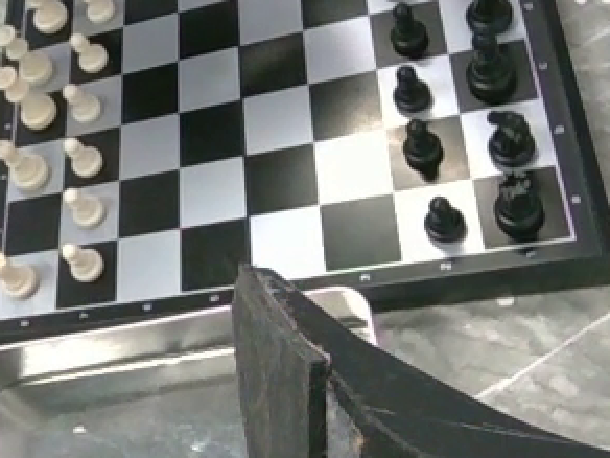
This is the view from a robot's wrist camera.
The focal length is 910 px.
Query: the camera and the spot at <283, 182> less than 0.2 metres apart?
(a) Yes
(b) No
Result: b
Query: What is the direct line distance between the spot at <283, 182> and the spot at <360, 126>?
(a) 0.027 metres
(b) 0.017 metres
(c) 0.042 metres
Result: c
Query: In this picture, how far from the camera is the spot at <420, 260>?
(a) 0.385 metres
(b) 0.599 metres
(c) 0.933 metres
Result: a
